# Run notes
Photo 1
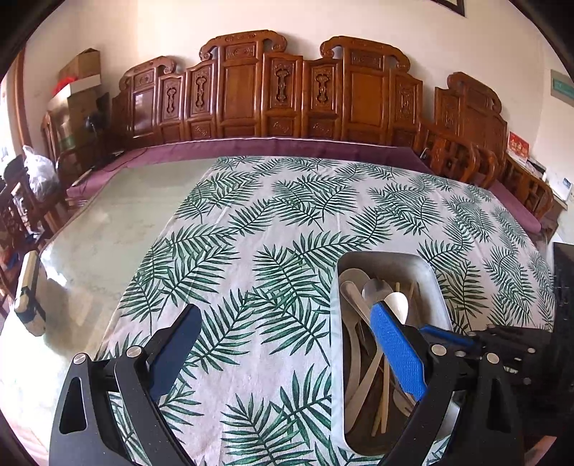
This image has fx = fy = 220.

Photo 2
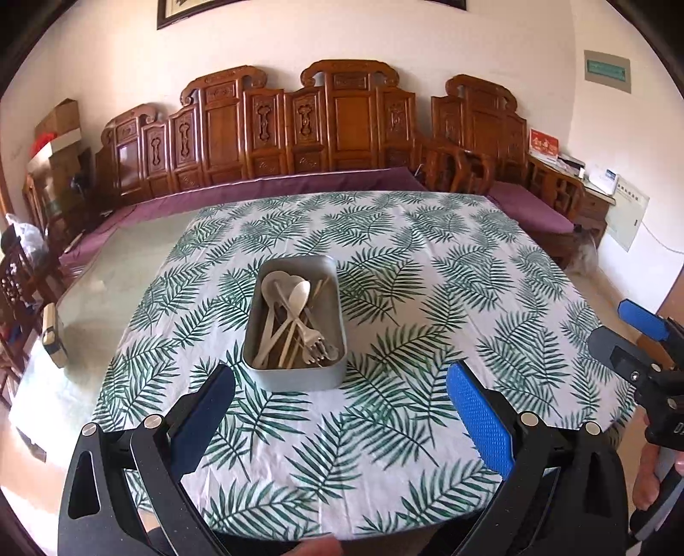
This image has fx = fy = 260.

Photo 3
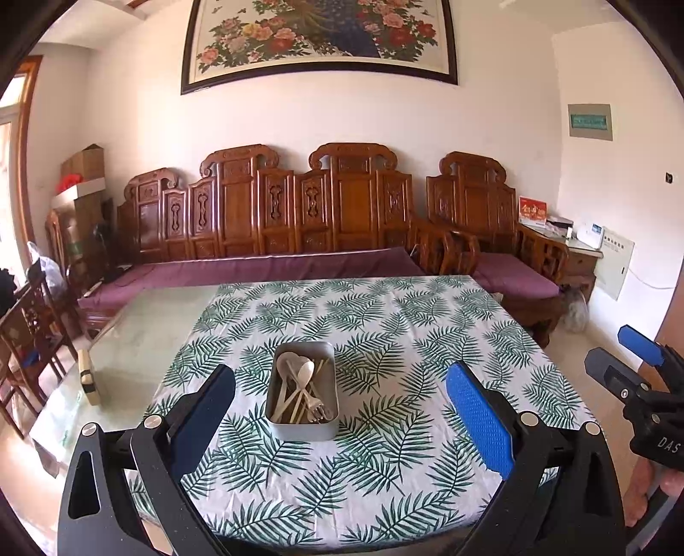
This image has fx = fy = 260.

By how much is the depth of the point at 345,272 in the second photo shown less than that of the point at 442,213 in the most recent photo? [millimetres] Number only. 1021
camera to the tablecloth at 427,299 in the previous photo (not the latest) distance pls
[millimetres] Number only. 416
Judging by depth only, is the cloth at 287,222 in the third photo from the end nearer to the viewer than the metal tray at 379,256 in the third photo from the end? no
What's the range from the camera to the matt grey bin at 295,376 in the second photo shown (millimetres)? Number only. 275
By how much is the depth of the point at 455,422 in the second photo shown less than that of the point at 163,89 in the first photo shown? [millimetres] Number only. 718
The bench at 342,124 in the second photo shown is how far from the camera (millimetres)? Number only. 1162
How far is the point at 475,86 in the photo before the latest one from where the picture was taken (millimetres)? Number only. 1021
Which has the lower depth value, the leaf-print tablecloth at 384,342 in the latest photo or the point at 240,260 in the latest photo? leaf-print tablecloth at 384,342 in the latest photo
